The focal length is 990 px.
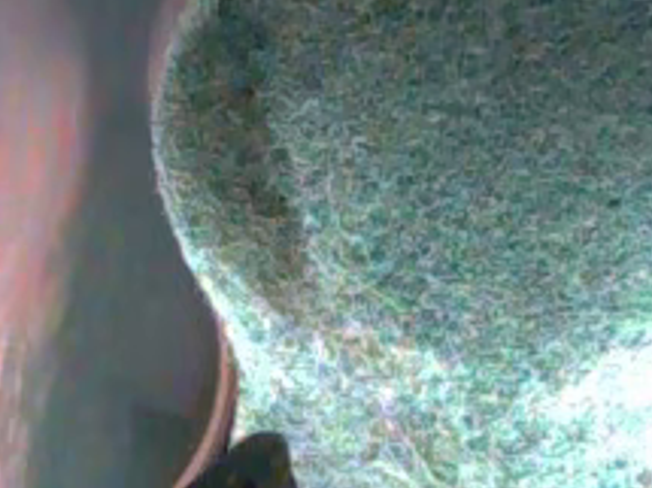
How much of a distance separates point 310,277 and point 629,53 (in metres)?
0.039

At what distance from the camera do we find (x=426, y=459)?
0.113 metres

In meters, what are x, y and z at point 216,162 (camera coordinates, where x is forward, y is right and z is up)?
(0.097, -0.010, 0.008)

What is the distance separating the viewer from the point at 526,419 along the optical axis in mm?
108

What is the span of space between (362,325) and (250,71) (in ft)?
0.094

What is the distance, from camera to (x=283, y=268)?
10.1cm

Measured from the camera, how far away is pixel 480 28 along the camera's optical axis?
0.272 feet

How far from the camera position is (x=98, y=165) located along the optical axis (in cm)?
12.6

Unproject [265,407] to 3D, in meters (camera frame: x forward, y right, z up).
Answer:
(0.113, -0.006, -0.017)

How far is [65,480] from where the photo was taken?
156mm

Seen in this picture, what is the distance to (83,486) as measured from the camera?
15.6 cm

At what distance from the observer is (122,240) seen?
132 millimetres

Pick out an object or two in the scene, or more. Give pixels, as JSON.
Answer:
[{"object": "sponge", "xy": [514, 204]}]

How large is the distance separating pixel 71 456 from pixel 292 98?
81 millimetres
